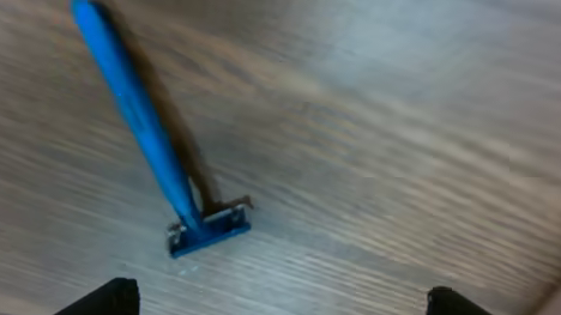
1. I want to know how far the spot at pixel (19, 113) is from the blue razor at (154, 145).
2.5 inches
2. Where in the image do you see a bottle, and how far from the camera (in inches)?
This image doesn't seem to have a bottle in it.
